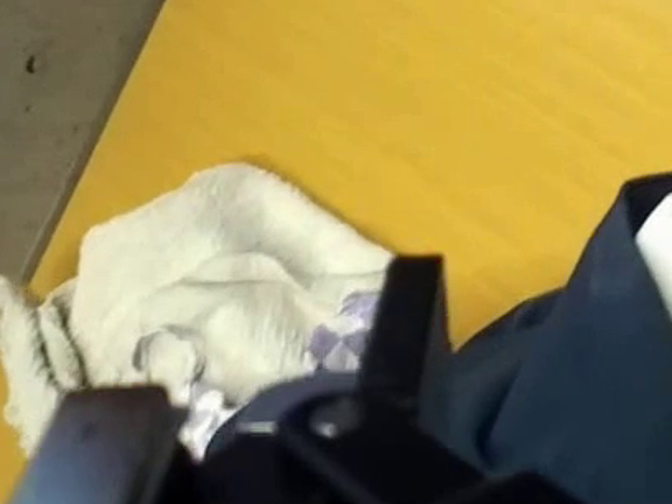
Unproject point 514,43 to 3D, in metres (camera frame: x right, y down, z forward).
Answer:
(0.083, -0.098, 0.558)

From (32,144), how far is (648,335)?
0.51m

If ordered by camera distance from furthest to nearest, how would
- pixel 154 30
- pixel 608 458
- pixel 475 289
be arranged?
pixel 154 30, pixel 475 289, pixel 608 458

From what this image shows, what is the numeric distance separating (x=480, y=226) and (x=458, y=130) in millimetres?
49

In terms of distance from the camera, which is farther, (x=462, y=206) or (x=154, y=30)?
(x=154, y=30)

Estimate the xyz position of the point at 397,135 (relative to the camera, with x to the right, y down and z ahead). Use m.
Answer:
(0.031, -0.058, 0.602)

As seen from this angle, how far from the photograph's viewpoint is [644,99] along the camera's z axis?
50.7 cm

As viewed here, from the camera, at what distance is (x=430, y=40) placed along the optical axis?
59.3 cm

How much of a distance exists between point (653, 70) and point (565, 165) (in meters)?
0.06

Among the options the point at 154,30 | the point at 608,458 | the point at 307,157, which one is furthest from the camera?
the point at 154,30

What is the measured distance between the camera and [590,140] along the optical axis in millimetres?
524

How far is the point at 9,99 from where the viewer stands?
0.72 metres

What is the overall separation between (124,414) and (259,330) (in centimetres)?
48.6

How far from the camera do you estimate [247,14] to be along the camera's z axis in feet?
2.25

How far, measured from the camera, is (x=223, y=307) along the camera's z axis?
61.7 cm

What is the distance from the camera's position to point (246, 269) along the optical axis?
623 millimetres

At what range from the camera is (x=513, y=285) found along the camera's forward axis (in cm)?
54.6

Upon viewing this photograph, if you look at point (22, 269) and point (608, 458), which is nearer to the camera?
point (608, 458)

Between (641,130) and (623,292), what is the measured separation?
0.674 ft

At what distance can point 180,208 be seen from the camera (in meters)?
0.66

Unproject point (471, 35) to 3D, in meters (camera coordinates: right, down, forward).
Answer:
(0.065, -0.104, 0.575)

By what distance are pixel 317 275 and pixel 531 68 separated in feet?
0.48

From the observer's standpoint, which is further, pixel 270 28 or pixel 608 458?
pixel 270 28
